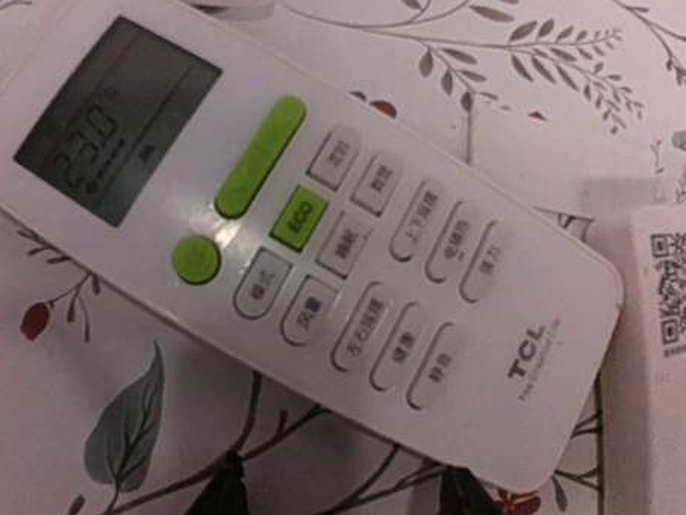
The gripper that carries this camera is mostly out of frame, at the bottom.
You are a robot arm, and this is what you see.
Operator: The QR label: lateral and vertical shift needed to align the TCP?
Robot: Right by 3.2 inches / up by 1.4 inches.
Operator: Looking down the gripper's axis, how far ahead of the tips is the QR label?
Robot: 1.2 inches.
